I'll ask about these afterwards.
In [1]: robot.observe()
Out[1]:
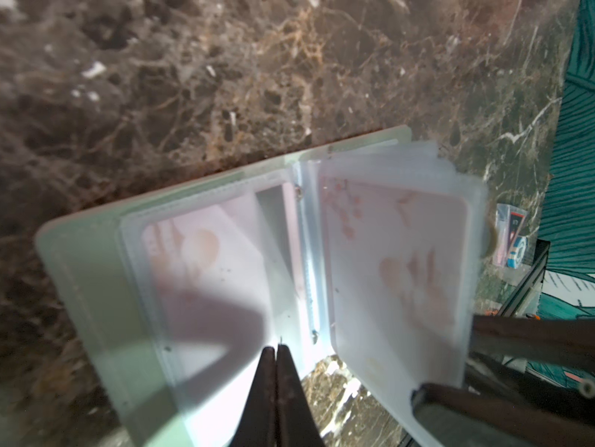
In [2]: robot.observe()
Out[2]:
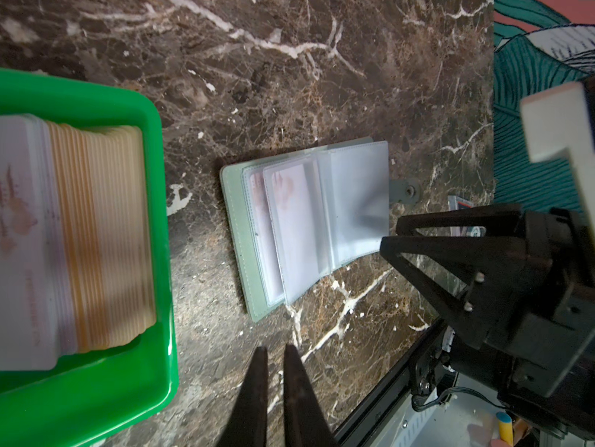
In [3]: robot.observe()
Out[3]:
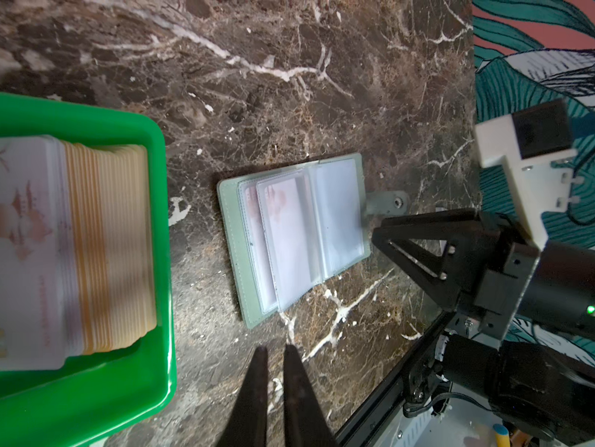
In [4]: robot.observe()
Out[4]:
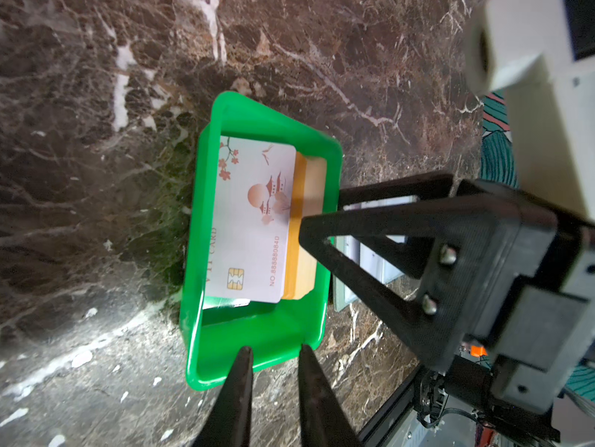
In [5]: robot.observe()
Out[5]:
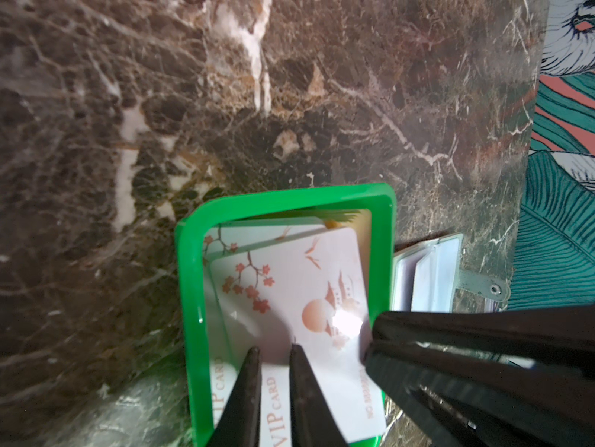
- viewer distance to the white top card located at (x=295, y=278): 9.5 cm
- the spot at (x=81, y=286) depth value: 7.4 cm
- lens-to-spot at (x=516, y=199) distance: 50.8 cm
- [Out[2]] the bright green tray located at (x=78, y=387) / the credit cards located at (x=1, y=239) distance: 7.4 cm
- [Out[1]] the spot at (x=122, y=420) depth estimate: 7.6 cm
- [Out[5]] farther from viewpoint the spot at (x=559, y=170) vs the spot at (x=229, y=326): the spot at (x=559, y=170)
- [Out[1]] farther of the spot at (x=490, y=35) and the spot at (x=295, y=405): the spot at (x=490, y=35)
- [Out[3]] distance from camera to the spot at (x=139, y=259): 11.3 cm
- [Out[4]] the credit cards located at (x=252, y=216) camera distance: 14.2 cm
